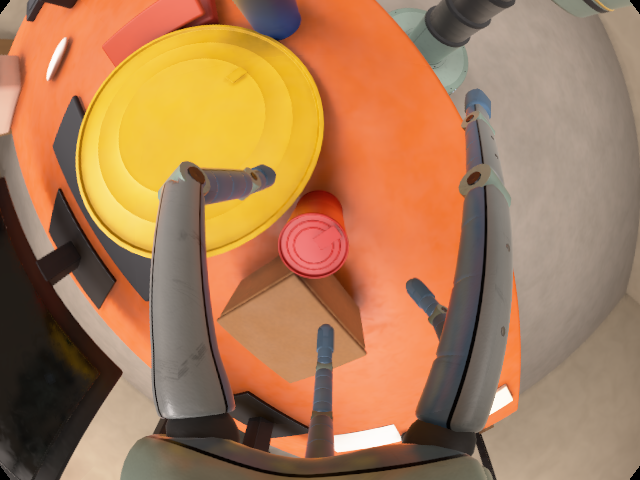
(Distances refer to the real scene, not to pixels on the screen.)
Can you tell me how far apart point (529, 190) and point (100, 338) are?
181.43 inches

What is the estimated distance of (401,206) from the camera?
323 mm

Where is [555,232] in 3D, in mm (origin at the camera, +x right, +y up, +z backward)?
(1815, 58, -1171)

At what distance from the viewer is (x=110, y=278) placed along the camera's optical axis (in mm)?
395

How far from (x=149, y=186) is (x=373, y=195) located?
0.920 feet

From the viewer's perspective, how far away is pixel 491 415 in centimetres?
62.5

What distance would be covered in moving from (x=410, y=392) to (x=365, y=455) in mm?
649

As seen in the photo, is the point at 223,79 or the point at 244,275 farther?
the point at 244,275

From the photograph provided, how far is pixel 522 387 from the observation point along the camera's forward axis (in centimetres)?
201.0

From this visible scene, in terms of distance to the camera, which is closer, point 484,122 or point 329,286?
point 484,122

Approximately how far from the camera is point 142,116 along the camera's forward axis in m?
0.188

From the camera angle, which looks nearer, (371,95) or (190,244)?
(190,244)

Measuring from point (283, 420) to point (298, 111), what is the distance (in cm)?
77.0

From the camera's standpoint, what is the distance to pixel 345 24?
0.742ft

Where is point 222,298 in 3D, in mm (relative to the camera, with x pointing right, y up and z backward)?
(-179, -108, -400)

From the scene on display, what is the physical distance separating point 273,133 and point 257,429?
73.5 cm

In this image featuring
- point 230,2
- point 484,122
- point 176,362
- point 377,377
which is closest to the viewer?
point 176,362

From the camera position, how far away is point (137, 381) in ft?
7.305

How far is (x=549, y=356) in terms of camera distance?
5.795ft

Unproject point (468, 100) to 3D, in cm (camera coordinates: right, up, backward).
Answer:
(7.8, 7.4, -9.2)

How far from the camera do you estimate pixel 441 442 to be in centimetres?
2.5

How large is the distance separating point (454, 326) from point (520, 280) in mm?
2013

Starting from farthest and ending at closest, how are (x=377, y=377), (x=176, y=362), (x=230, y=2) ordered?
1. (x=377, y=377)
2. (x=230, y=2)
3. (x=176, y=362)
